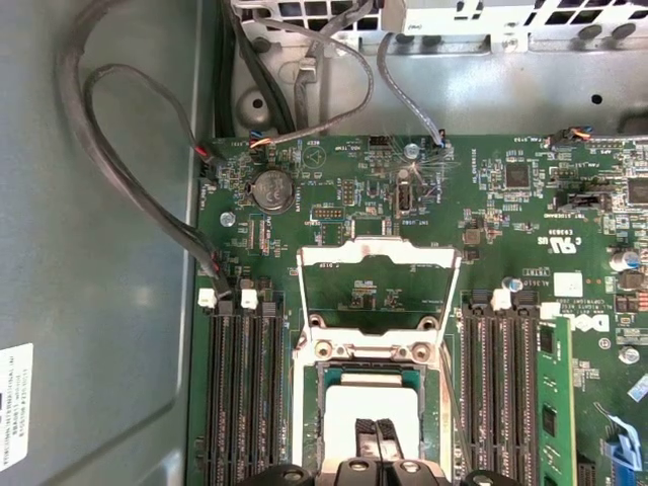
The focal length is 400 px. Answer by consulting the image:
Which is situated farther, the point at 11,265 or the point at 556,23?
the point at 556,23

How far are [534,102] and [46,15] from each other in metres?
0.219

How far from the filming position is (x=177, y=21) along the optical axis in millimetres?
190

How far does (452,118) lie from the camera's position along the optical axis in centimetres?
22.0

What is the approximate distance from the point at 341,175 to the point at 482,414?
0.134 meters

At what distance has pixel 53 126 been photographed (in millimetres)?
113

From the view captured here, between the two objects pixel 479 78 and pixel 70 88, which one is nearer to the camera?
pixel 70 88

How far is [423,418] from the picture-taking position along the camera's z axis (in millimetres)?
191

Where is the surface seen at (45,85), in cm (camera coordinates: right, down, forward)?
(-7.7, -4.4, 10.9)

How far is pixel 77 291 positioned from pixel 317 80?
6.65 inches

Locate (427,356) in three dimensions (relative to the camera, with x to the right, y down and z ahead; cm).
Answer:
(4.8, 5.1, 18.8)

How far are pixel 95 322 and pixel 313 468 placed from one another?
0.124m

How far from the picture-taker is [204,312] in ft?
0.629

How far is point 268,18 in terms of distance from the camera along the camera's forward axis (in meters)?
0.211

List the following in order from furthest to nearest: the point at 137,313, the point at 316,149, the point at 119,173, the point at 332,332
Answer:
the point at 316,149
the point at 332,332
the point at 137,313
the point at 119,173

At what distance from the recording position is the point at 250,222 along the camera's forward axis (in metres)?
0.209

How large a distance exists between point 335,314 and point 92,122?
131mm

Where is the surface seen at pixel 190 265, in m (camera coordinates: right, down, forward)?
(-0.068, 0.010, 0.205)

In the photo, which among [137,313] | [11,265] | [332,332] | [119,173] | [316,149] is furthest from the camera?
[316,149]

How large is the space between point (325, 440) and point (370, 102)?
17.7 centimetres

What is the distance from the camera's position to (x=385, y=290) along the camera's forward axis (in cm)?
20.0

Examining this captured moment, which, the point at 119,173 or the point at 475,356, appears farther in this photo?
the point at 475,356

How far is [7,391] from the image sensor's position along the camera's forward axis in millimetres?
100
